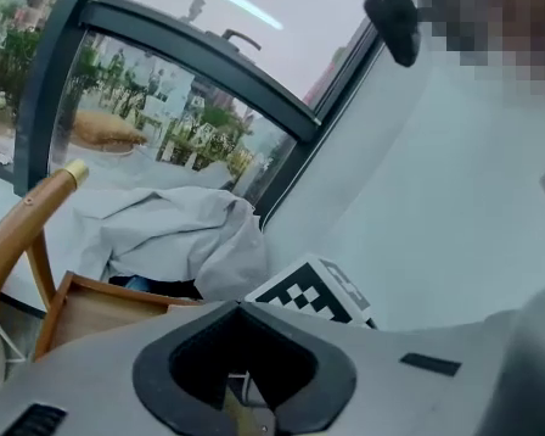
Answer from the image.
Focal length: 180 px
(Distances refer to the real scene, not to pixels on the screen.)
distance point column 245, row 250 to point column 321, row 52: 713 millimetres
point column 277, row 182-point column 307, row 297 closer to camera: point column 307, row 297
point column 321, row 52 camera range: 519 millimetres
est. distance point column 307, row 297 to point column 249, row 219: 404 millimetres
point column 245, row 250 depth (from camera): 488 millimetres
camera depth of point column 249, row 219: 517 millimetres
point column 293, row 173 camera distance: 672 millimetres
